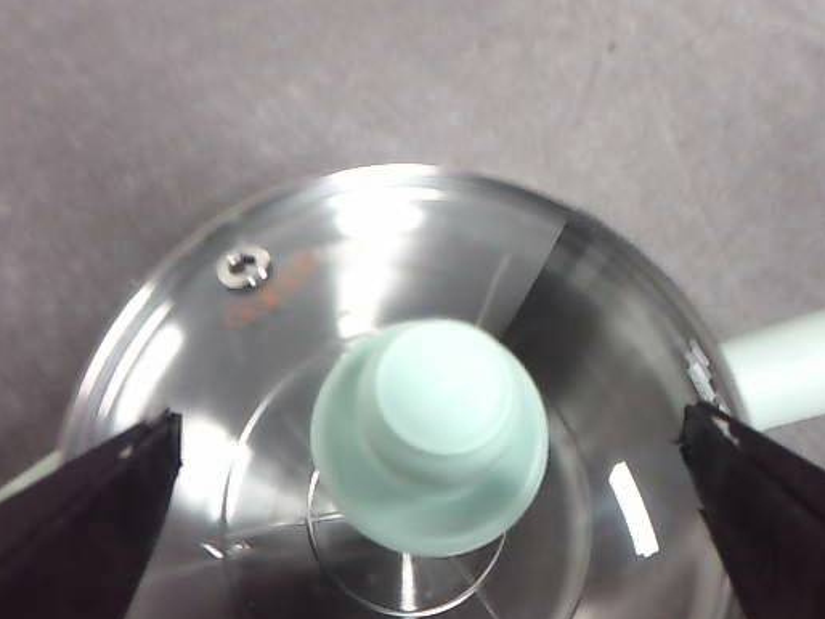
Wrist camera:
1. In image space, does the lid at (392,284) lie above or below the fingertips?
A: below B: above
B
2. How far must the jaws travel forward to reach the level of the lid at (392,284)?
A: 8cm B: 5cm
A
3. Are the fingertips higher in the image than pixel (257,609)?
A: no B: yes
B
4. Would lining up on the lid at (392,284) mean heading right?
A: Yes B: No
B
